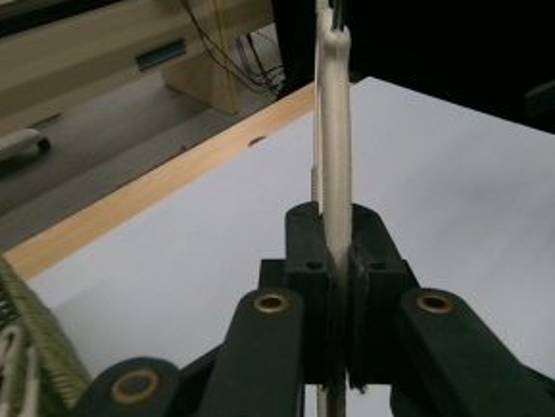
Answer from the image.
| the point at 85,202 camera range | 60.8in. |
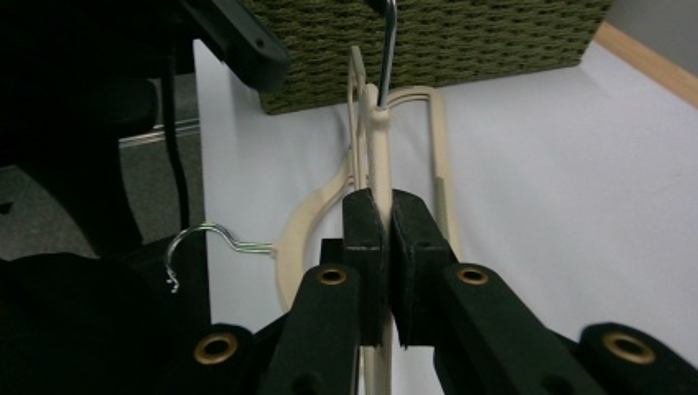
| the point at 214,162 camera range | 12.7in. |
